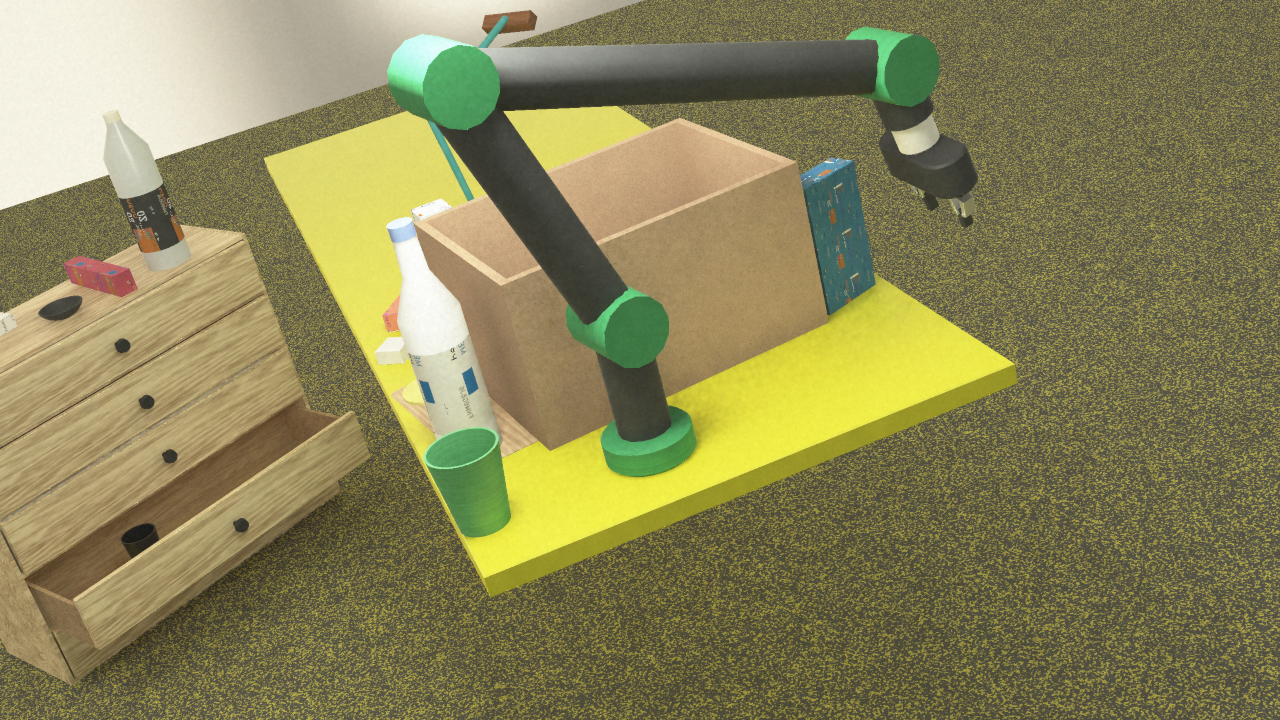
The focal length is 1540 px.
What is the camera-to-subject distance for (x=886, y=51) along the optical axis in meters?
1.735

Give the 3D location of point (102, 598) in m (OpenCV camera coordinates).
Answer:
(-0.957, 0.424, 2.748)

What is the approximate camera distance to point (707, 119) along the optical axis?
500.4 cm

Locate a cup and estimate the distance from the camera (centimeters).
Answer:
(471, 482), 165.3 centimeters

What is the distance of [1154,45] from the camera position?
4.652 m

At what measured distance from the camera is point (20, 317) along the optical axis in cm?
294.3

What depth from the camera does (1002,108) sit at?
4.479m

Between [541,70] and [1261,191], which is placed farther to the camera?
[1261,191]

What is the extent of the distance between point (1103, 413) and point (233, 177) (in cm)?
370.1

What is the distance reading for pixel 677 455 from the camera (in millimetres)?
1723

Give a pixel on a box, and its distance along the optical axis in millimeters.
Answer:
[838, 231], 1953 millimeters

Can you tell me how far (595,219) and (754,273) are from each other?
29.9 centimetres

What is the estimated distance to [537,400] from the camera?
5.901 ft

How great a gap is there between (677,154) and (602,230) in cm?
14.8

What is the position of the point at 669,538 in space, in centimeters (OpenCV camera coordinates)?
(5.5, 33.5, 289.5)

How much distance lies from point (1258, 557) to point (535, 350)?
1339mm

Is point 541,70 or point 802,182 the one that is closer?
point 541,70

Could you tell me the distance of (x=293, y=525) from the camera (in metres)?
3.266

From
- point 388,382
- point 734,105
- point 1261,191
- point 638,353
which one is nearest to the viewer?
point 638,353
